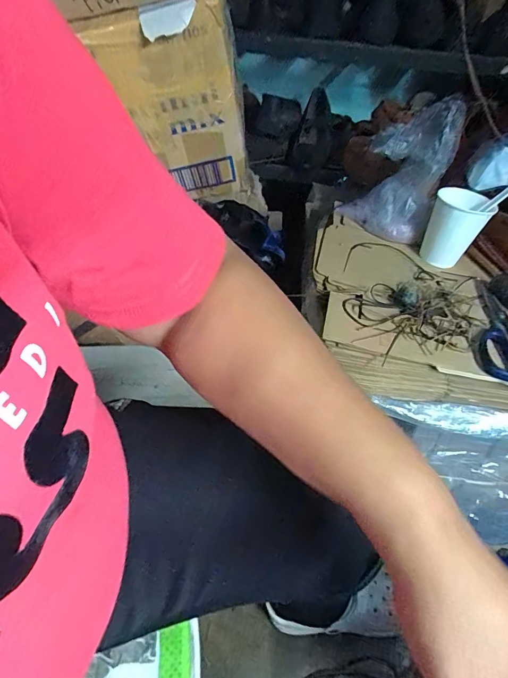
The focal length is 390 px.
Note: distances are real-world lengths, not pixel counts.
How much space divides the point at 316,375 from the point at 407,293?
28.1cm

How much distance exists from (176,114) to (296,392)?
37.5 centimetres

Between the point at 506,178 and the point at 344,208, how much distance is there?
221mm

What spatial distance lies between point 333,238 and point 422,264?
0.126 m

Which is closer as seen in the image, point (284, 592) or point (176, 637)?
point (284, 592)

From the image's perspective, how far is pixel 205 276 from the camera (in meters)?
0.236

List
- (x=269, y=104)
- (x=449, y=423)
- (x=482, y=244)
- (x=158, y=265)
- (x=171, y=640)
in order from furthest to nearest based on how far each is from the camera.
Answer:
(x=269, y=104), (x=482, y=244), (x=171, y=640), (x=449, y=423), (x=158, y=265)

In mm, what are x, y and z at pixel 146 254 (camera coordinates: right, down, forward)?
(-58, -46, 208)

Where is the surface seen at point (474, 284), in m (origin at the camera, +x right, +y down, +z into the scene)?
(0.286, -0.070, 0.502)

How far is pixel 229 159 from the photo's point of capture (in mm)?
486

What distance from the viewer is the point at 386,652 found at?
0.588 meters

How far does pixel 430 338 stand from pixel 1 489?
0.405m

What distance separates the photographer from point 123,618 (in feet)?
1.034

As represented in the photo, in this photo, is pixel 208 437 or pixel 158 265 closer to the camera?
pixel 158 265

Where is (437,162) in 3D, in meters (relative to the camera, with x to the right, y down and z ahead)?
(0.240, -0.231, 0.509)

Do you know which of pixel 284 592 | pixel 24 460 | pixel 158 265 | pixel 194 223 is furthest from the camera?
pixel 284 592

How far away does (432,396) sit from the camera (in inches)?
16.04

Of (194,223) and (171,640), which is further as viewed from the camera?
(171,640)

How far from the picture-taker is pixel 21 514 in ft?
0.484

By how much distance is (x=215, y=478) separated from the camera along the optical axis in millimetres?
354

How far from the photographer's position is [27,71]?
0.145 m

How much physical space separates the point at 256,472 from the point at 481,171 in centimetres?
51.4

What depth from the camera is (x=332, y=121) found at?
93.2 centimetres
